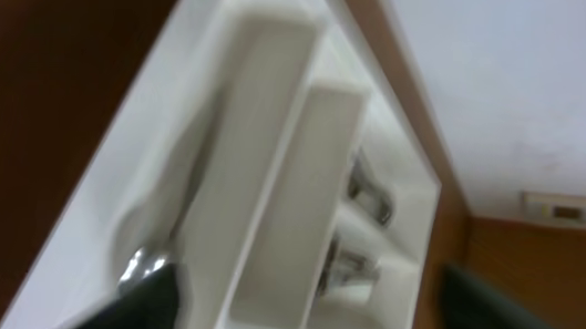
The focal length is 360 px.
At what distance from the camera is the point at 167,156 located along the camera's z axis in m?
0.206

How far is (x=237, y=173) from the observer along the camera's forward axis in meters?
0.211

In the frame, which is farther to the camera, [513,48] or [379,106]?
[513,48]

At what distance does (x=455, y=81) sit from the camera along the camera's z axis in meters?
0.523

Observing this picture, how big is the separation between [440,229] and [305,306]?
0.541 metres

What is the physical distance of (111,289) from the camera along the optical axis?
0.186 meters

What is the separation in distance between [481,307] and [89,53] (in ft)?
0.605

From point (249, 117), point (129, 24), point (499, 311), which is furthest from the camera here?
point (249, 117)

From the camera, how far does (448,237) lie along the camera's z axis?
2.517 ft

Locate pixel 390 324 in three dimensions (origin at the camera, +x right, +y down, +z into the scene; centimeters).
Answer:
(11.8, 19.3, 43.3)

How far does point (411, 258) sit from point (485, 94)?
280mm

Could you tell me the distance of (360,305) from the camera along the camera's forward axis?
42.1cm

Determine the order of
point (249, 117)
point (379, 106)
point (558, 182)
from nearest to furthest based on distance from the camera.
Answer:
point (249, 117) < point (379, 106) < point (558, 182)

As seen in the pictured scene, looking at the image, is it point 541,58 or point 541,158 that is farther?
point 541,158

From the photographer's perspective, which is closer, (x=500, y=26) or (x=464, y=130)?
(x=500, y=26)

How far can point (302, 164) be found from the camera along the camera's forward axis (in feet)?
0.936

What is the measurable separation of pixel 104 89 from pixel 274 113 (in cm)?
9.0

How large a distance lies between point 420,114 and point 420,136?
1.44 inches

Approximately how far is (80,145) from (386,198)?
1.150ft

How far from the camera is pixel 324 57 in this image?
26.7cm

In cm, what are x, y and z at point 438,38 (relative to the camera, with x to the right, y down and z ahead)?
(19.2, -16.7, 45.9)

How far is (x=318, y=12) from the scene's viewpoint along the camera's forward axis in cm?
23.4

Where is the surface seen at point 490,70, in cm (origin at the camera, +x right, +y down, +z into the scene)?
(27.4, -13.1, 47.9)
